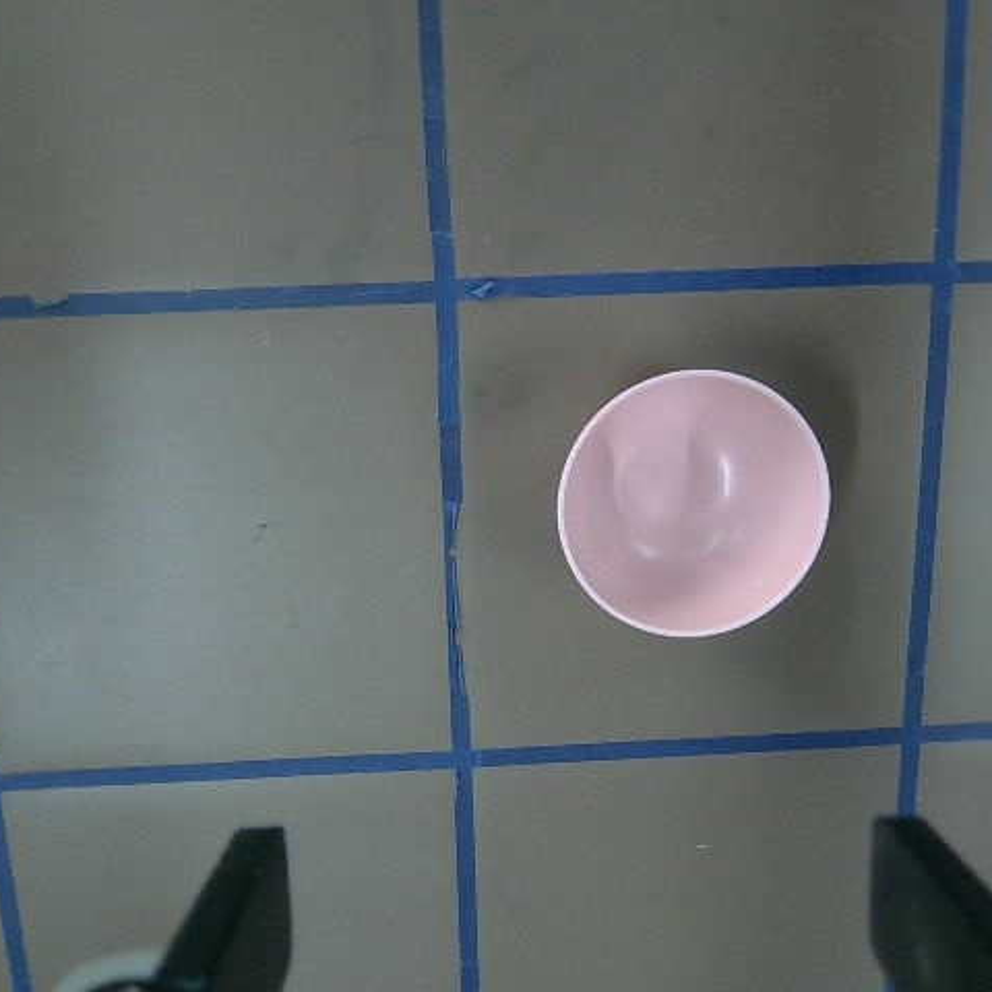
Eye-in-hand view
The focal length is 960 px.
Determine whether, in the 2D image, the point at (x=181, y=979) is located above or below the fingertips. Below
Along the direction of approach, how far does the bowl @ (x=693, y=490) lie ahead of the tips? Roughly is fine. Approx. 311 millimetres
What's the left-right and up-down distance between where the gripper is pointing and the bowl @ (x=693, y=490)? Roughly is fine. Right 78 millimetres and up 30 millimetres
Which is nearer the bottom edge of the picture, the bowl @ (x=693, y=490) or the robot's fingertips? The robot's fingertips
